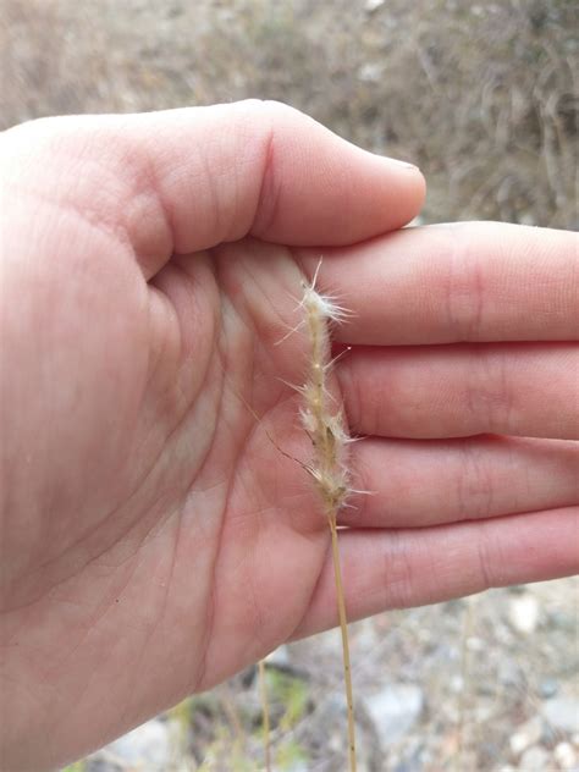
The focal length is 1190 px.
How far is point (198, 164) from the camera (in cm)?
22.1
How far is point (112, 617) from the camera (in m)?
0.24
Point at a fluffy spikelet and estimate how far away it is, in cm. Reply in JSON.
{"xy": [327, 452], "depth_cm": 22.5}
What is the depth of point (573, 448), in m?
0.26
